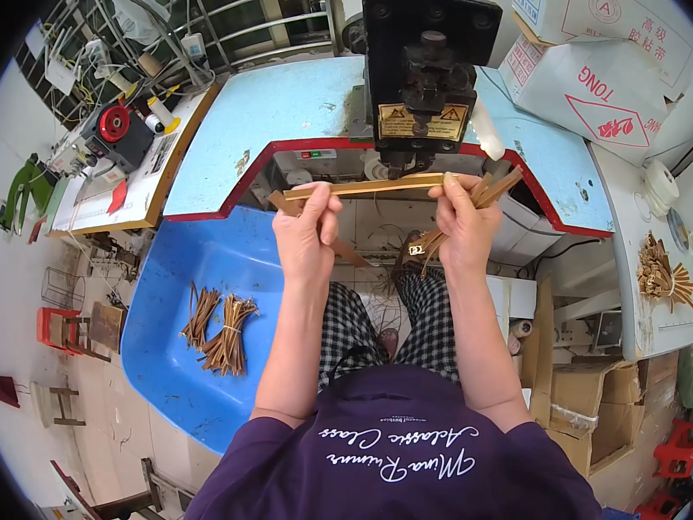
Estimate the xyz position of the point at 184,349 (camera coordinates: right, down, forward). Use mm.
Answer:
(-509, 273, 681)

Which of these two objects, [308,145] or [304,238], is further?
[308,145]

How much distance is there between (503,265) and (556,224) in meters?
0.725

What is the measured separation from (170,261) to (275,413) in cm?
60.1

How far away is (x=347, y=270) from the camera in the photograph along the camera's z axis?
46.32 inches

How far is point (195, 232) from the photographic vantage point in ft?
2.398

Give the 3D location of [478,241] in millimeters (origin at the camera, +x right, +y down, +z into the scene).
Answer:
(133, -19, 245)

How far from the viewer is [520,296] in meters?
0.762

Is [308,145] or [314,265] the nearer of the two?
[314,265]

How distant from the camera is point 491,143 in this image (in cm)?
15.3

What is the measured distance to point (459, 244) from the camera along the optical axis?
9.88 inches

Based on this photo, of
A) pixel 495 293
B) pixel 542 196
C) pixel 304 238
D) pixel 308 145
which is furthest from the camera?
pixel 495 293

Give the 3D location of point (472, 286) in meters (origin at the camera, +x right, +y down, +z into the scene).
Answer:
(0.133, 0.028, 0.260)

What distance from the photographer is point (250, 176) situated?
499 mm

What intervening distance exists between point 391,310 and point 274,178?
68.9cm

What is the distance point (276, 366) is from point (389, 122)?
29.6 cm

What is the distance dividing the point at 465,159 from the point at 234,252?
3.504 feet

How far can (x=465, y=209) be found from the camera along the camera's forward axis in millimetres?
243

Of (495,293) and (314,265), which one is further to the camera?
(495,293)

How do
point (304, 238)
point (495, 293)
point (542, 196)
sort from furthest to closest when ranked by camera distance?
point (495, 293)
point (542, 196)
point (304, 238)

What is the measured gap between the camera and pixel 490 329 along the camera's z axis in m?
0.267

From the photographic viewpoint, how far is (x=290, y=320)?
0.296 m

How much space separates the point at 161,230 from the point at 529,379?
127.7cm
